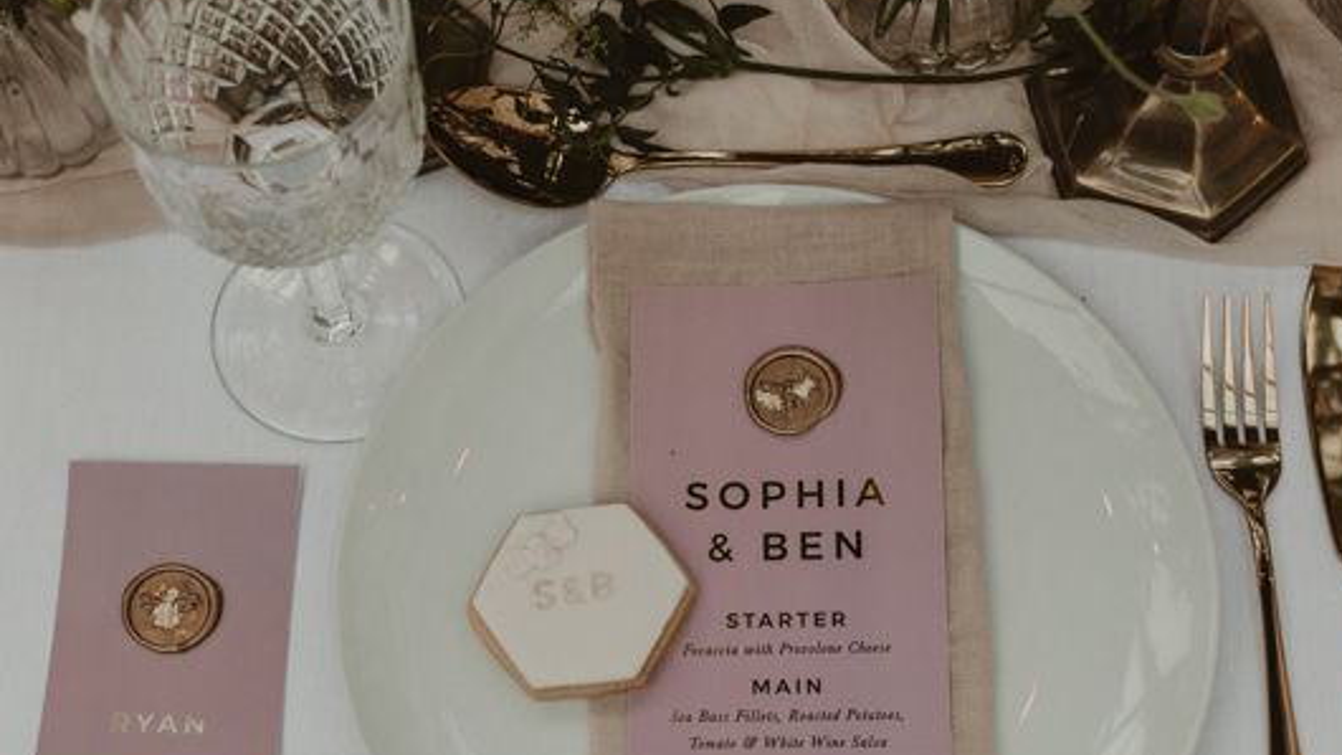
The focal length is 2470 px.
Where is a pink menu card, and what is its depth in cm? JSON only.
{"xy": [791, 621], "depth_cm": 74.7}
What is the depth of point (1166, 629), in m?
0.744
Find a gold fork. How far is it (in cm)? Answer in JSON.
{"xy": [1249, 487], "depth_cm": 78.0}
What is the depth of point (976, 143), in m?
0.812
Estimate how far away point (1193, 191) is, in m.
0.815
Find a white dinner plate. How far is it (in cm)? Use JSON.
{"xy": [1047, 591], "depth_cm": 75.5}
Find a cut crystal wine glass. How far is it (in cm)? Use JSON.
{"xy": [277, 143], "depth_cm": 77.2}
